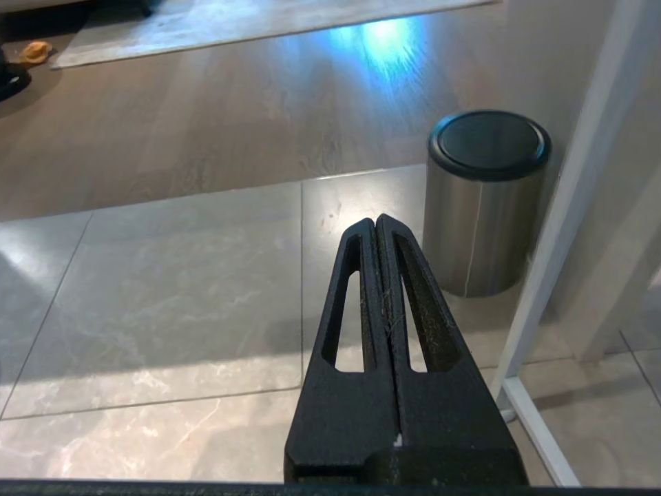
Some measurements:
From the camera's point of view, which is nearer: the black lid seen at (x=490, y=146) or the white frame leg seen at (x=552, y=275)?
the white frame leg
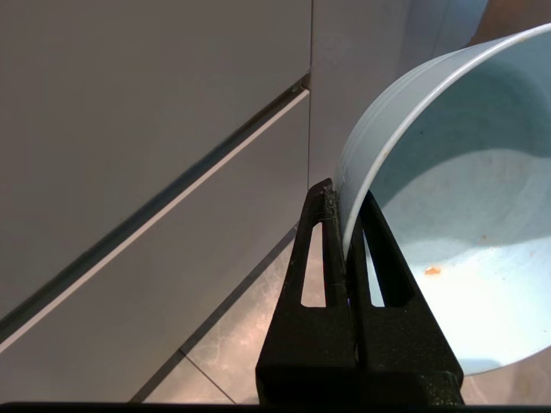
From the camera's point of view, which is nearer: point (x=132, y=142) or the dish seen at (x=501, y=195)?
the dish seen at (x=501, y=195)
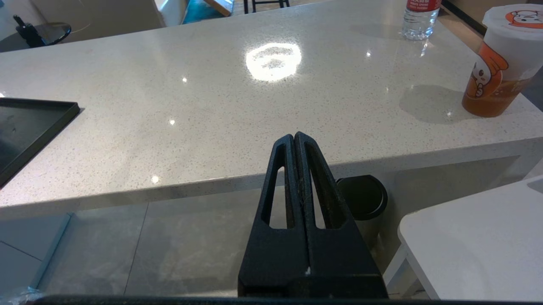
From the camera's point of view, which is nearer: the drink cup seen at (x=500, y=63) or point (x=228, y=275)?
the drink cup seen at (x=500, y=63)
